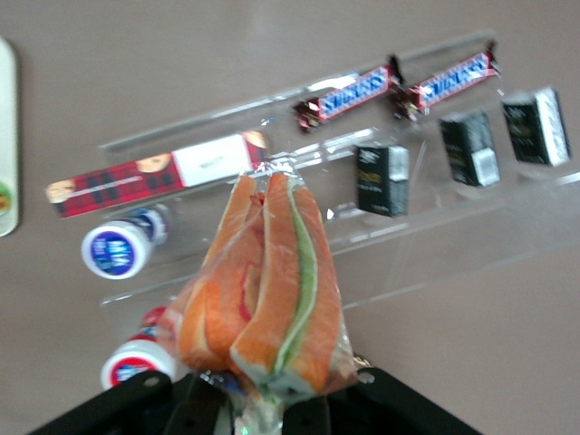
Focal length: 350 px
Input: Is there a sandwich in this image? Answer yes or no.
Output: Yes
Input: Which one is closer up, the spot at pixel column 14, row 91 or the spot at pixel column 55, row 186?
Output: spot at pixel column 55, row 186
